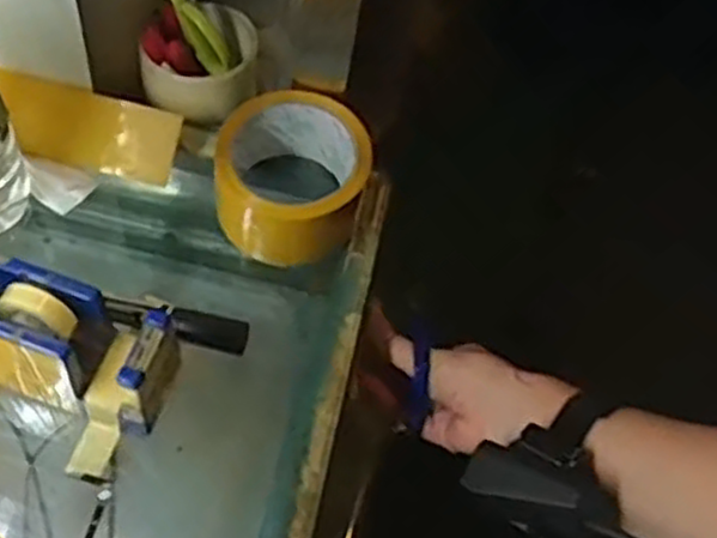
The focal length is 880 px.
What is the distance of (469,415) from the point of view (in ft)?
1.818

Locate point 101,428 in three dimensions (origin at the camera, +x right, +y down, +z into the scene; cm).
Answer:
(-14.9, 9.2, 49.5)

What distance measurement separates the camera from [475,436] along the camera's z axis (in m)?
0.556

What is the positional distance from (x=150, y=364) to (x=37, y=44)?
0.251 metres

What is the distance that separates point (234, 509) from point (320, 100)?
1.027 ft

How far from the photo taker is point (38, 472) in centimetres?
65.2

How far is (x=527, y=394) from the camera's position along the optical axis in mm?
527

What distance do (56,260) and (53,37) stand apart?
0.843ft

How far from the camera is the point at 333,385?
53.3 centimetres

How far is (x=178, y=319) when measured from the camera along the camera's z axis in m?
0.519

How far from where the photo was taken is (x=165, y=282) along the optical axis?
0.751 m

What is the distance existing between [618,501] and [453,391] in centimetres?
12.0

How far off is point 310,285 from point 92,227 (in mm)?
197

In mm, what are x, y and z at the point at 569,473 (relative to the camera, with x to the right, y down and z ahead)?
(104, 103, 469)

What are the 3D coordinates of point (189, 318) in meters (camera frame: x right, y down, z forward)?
(-0.103, 0.029, 0.522)

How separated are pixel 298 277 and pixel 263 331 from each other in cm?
6.0

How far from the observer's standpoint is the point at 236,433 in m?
0.686

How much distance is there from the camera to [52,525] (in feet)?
2.079
